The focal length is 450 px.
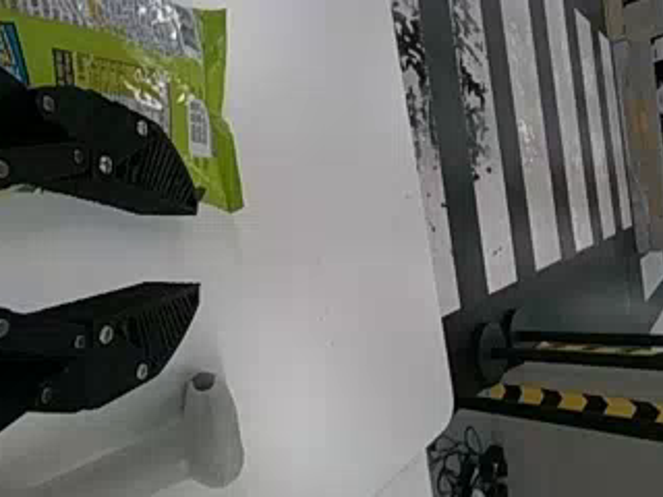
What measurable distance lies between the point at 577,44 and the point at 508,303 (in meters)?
3.002

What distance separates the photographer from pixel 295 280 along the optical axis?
439 mm

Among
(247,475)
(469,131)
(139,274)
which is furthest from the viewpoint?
(469,131)

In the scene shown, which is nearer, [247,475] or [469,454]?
[247,475]

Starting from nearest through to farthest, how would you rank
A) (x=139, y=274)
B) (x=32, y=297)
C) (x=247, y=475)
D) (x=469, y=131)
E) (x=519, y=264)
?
(x=32, y=297)
(x=139, y=274)
(x=247, y=475)
(x=469, y=131)
(x=519, y=264)

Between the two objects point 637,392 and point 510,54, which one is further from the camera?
point 510,54

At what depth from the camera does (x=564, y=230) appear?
3.436 m

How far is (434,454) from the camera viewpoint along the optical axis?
1.902m

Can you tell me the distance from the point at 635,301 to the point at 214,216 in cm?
599.8

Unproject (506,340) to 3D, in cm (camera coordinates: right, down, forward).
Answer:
(99.1, 52.3, 252.7)

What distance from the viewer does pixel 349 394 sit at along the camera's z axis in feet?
1.578

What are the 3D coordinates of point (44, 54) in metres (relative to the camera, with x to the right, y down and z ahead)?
(-0.159, -0.107, 0.249)

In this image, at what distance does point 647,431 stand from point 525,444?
1.129 metres

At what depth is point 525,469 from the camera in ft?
7.244

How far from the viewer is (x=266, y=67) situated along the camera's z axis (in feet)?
1.426

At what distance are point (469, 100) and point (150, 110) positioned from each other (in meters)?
2.419

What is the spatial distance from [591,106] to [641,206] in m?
1.902

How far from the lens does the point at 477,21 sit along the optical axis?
2.596 m

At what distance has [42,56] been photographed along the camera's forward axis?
24.8cm

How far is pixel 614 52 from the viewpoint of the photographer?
5.345 meters

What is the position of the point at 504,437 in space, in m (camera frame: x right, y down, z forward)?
(0.885, 0.972, 2.280)

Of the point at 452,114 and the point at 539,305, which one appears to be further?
the point at 539,305

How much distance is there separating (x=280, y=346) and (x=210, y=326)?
0.254ft
